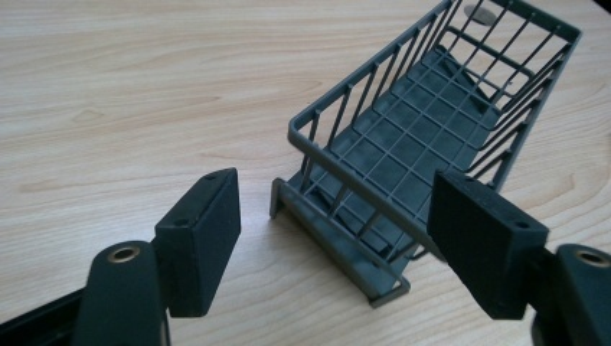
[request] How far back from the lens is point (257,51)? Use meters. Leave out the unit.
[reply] 0.319
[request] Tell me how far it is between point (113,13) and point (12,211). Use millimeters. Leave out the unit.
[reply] 217
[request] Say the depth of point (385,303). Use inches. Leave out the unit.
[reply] 7.9
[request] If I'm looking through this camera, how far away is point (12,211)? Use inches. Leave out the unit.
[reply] 7.9
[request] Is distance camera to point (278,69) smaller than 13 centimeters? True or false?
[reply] False
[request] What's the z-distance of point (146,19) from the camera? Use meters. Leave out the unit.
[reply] 0.317
